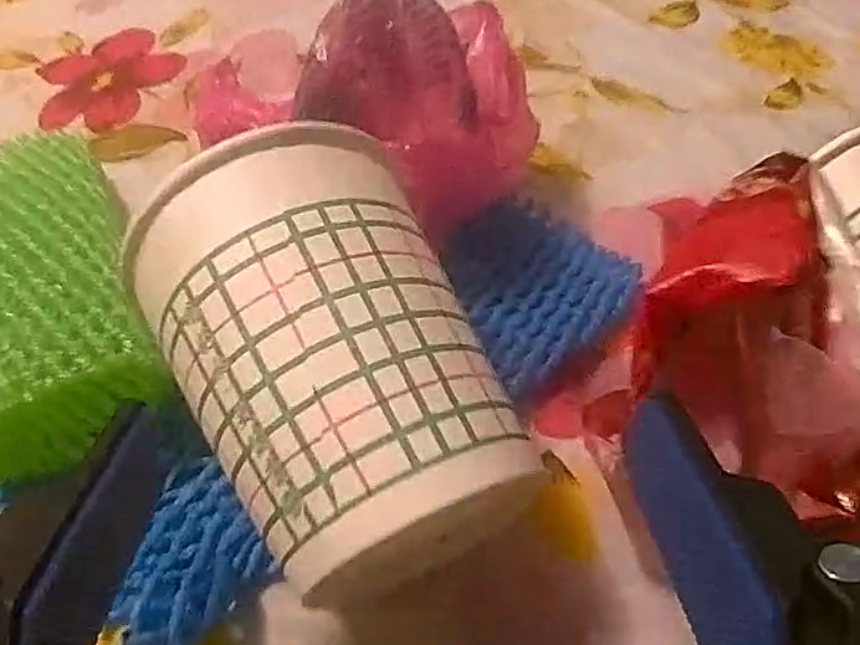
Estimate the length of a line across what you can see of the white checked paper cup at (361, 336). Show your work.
True size ≈ 5.2 cm
Opposite edges: (198, 420), (450, 291)
Size in pixels = √((450 − 198)² + (420 − 291)²) = 283 px
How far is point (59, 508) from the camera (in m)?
0.08
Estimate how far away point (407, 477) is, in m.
0.11
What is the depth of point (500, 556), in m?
0.16
